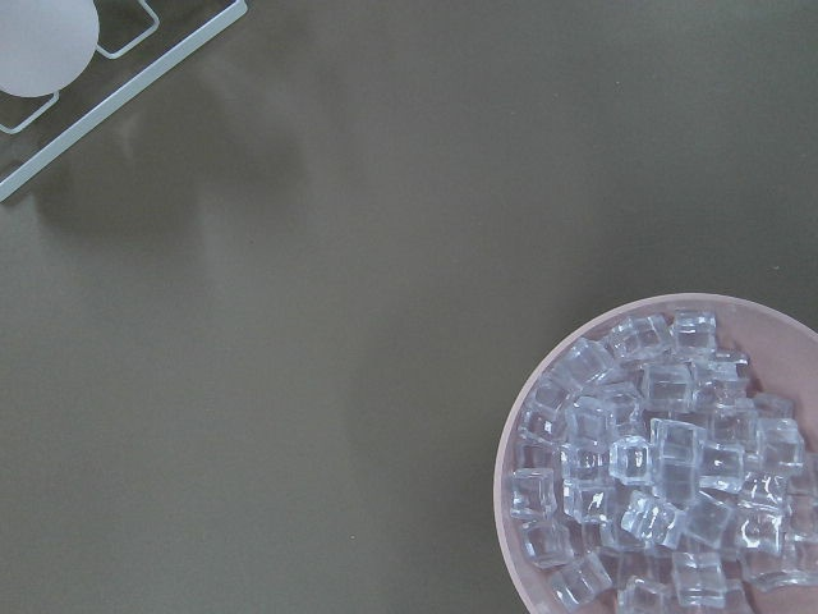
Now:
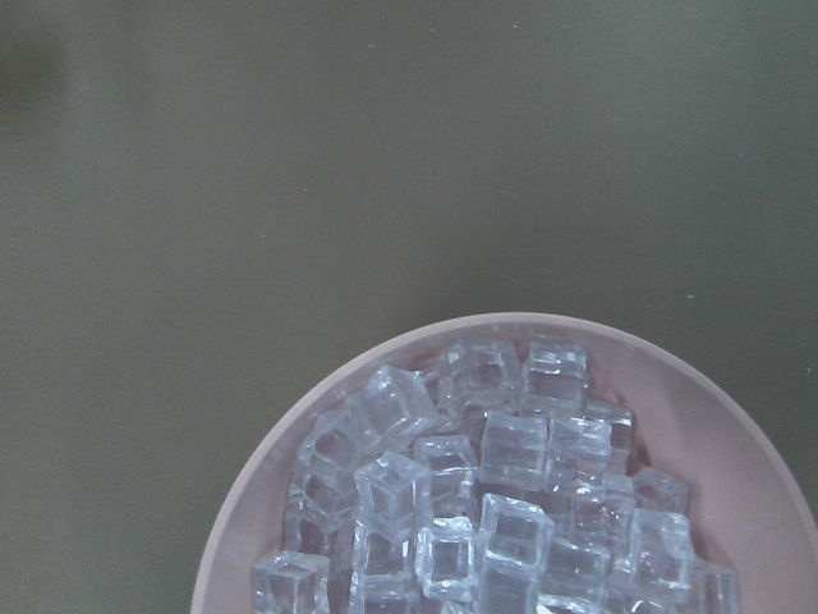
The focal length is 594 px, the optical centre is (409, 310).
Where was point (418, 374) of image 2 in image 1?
[600, 342]
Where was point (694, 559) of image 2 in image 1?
[804, 446]
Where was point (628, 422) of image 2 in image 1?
[744, 362]
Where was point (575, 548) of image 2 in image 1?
[718, 448]
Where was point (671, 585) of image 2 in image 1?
[788, 464]
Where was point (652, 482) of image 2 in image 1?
[765, 402]
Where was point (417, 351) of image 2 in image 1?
[599, 327]
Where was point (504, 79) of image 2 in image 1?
[613, 124]
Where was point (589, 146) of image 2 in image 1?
[684, 164]
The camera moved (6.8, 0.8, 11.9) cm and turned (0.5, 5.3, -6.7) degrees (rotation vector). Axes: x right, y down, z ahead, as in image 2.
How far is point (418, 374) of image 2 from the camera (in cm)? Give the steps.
In image 1: (600, 342)
Lens distortion: small
Without the rotation = (600, 342) rotated by (-0.5, -5.3, 6.7) degrees = (536, 365)
Disparity in x = 536 - 418 = 118 px
Pixels from centre = 536 - 409 = 127 px
Depth = (focal length × move right - pixels from centre × move ahead) / disparity = (594 × 6.8 - 127 × 11.9) / 118 = (4039.2 - 1511.3) / 118 = 2527.9 / 118 = 21.4 cm
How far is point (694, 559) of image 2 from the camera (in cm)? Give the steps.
In image 1: (804, 446)
Lens distortion: small
Without the rotation = (804, 446) rotated by (-0.5, -5.3, 6.7) degrees = (713, 484)
Disparity in y = 484 - 559 = -75 px
Pixels from centre = 484 - 310 = 174 px
Depth = (focal length × move down - pixels from centre × move ahead) / disparity = (594 × 0.8 - 174 × 11.9) / (-75) = (475.2 - 2070.6) / (-75) = -1595.4 / (-75) = 21.3 cm
